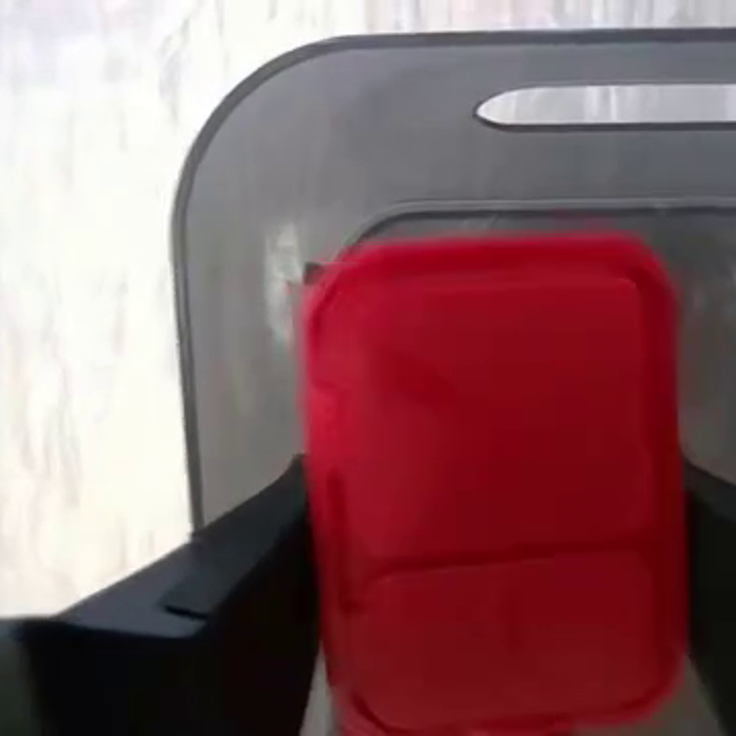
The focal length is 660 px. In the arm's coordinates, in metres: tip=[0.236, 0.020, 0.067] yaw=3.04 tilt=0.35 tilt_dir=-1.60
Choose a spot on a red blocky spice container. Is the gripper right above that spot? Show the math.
Red blocky spice container: at (485, 411)
Spot straight below the gripper: (490, 490)
Error right in the image ≈ -0.002 m
Error up in the image ≈ 0.015 m
Image right, in the arm's axes = (cos(yaw), sin(yaw)) = (cos(3.04), sin(3.04)) = (-0.995, 0.101)
Image up, in the arm's axes = (-sin(yaw), cos(yaw)) = (-0.101, -0.995)
Move = error right × image right + error up × image up = -0.002 × (-0.995, 0.101) + 0.015 × (-0.101, -0.995) = (0.000, -0.015) m
New position = tip + move = (0.236, 0.020) + (0.000, -0.015) = (0.236, 0.005) m
Distance to move = √(0.000² + (-0.015)²) = 0.015 m
Lined up (within 0.02 m)? 0.015 < 0.02, so yes
